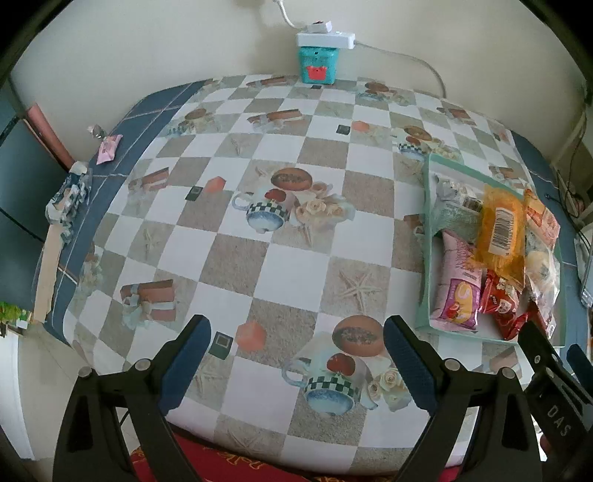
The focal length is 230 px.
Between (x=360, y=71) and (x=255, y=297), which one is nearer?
(x=255, y=297)

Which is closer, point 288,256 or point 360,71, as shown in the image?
point 288,256

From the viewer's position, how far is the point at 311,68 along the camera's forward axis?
0.359 m

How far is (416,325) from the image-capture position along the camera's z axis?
0.645ft

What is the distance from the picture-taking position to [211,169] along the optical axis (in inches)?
12.00

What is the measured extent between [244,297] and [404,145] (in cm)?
32.2

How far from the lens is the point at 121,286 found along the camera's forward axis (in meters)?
0.241

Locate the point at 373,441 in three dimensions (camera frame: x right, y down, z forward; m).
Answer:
(0.074, 0.177, 0.152)

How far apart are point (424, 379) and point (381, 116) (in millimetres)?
412

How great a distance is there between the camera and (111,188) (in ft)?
1.053

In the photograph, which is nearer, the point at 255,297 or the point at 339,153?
the point at 255,297

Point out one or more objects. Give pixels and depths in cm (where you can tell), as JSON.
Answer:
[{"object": "bare checkered tablecloth", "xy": [282, 267], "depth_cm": 23.8}, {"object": "small pink wrapper", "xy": [108, 148]}]

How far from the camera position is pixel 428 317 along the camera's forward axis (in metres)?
0.174

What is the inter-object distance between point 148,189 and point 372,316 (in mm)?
369

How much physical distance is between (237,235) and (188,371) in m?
0.193

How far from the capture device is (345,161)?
0.291m

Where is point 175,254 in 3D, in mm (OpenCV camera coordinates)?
(-148, -1, 253)

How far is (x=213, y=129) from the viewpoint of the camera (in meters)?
0.349
